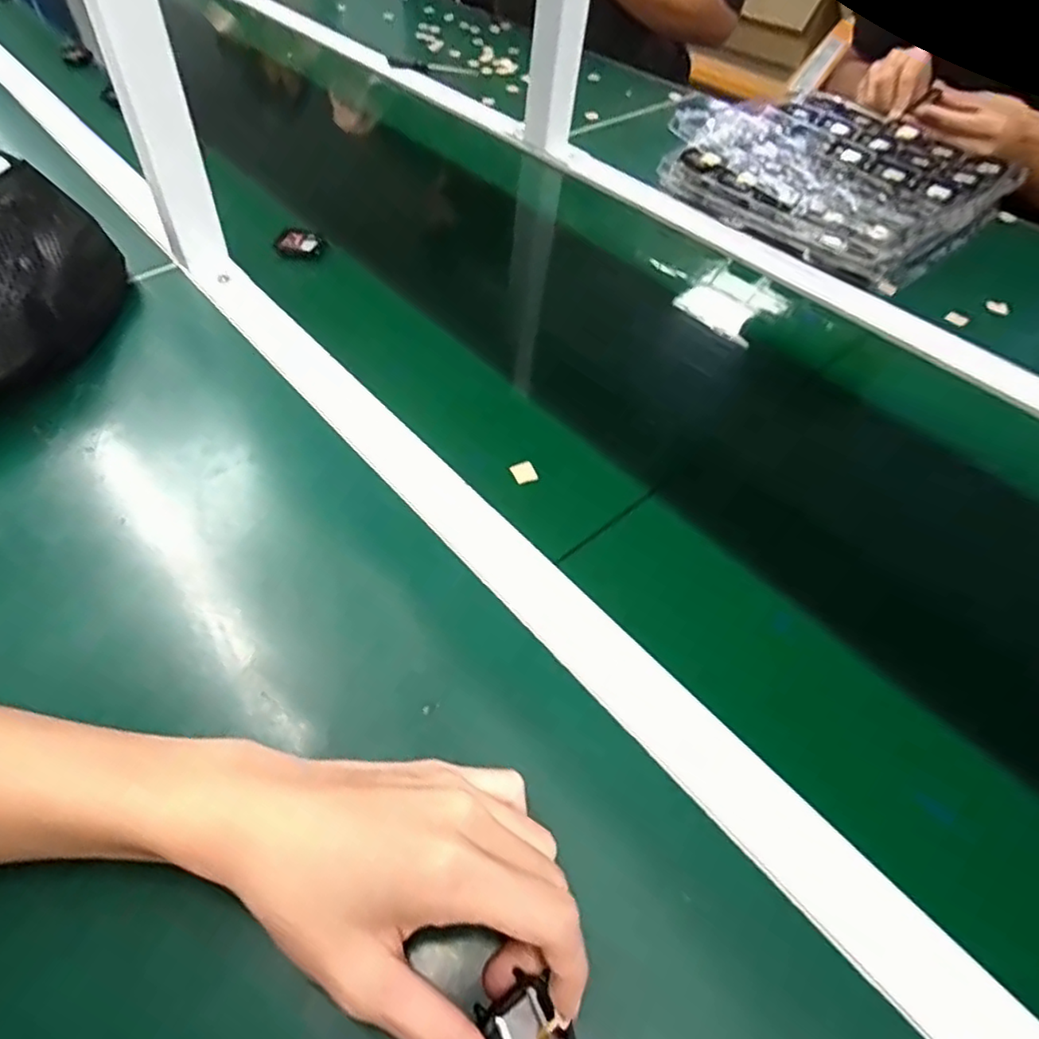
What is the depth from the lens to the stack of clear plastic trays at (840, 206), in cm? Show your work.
Opposite edges: (673, 110), (972, 234)
Physical size across the view ≈ 35.2 cm
Apparent size = √((972 − 673)² + (234 − 110)²) = 324 px
Focal length ≈ 630 px
Distance = focal length × physical size / apparent size = 630 × 35.2 / 324 = 68.4 cm
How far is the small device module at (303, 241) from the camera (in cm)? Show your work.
Opposite edges: (274, 240), (325, 247)
Physical size across the view ≈ 4.9 cm
Apparent size = √((325 − 274)² + (247 − 240)²) = 51 px
Distance = focal length × physical size / apparent size = 630 × 4.9 / 51 = 60.5 cm
